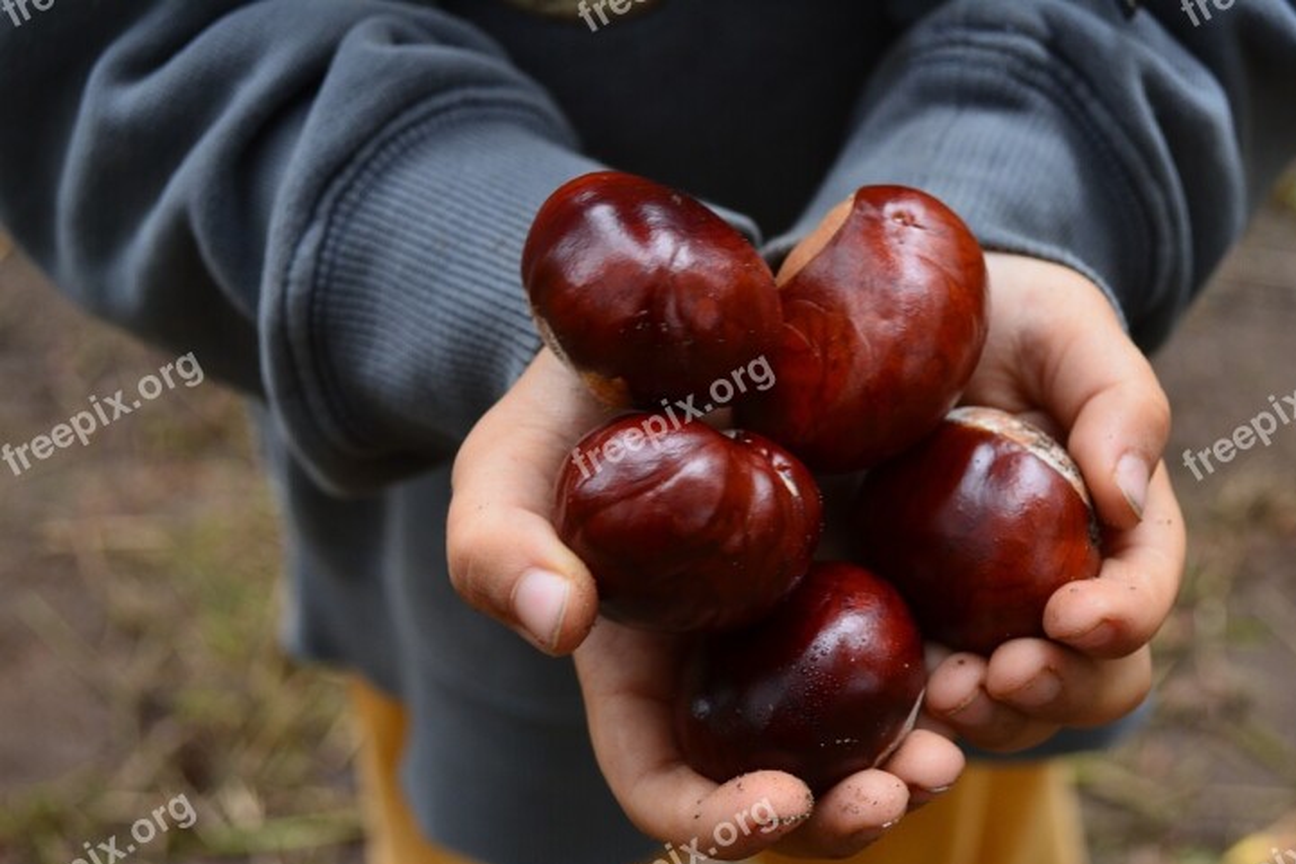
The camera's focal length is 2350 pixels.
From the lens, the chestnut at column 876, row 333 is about 304 mm away.
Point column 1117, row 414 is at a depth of 295 mm.
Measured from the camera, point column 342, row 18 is 333 mm away.
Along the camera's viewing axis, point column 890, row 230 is 309 mm out.
